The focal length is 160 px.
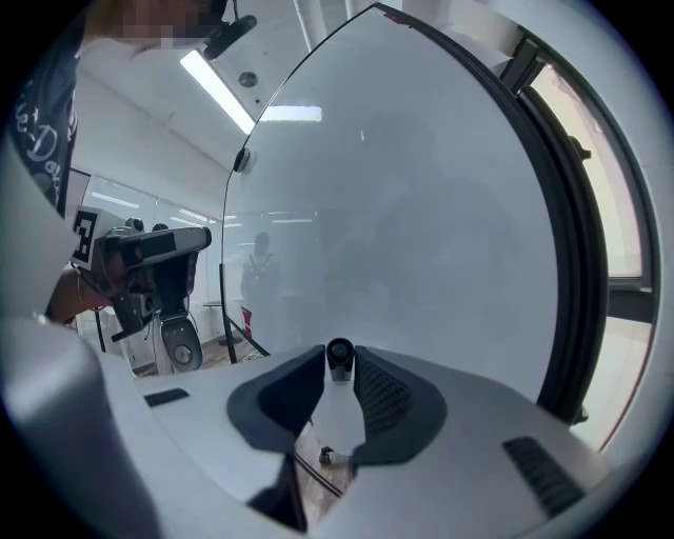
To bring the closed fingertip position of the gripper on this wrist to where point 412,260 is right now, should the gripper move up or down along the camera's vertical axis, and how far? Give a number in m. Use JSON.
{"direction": "up", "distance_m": 0.061}

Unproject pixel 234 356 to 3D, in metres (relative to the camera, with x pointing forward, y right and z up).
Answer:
(0.857, -0.683, -0.576)

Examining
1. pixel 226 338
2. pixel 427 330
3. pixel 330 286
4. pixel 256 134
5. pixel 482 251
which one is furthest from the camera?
pixel 226 338

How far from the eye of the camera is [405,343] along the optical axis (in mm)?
139

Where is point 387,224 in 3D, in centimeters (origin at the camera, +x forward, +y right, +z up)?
(15.0, 4.9, 4.4)

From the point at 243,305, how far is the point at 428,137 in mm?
616

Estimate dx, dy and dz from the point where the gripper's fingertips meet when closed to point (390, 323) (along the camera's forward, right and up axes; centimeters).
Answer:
(4.4, 6.0, -0.2)

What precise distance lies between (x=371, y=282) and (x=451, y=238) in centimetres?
8.7

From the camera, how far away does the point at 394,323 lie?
14.8 cm

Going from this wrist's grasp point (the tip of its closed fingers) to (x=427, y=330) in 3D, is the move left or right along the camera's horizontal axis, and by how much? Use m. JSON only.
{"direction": "right", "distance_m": 0.087}

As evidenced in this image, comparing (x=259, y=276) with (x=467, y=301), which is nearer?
(x=467, y=301)

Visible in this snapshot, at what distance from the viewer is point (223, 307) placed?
81.3cm

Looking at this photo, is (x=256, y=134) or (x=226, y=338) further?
(x=226, y=338)

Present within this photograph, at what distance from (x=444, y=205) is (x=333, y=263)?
0.139 m

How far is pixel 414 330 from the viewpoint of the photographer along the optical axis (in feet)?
0.439

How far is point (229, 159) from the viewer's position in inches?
94.27

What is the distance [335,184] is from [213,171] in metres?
3.768

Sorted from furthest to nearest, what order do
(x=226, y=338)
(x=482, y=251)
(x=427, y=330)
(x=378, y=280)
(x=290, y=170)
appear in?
(x=226, y=338) → (x=290, y=170) → (x=378, y=280) → (x=427, y=330) → (x=482, y=251)

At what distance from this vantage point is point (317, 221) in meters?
0.223

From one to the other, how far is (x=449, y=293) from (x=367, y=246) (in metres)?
0.092

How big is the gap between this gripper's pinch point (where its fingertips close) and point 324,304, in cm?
10.9

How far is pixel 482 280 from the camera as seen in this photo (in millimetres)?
95

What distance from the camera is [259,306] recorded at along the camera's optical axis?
388 millimetres

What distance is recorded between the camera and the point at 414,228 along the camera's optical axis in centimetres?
13.1

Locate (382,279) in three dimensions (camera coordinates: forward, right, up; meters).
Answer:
(0.155, 0.045, -0.010)

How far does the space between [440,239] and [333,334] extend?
0.561 ft

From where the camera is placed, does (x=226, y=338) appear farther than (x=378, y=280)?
Yes
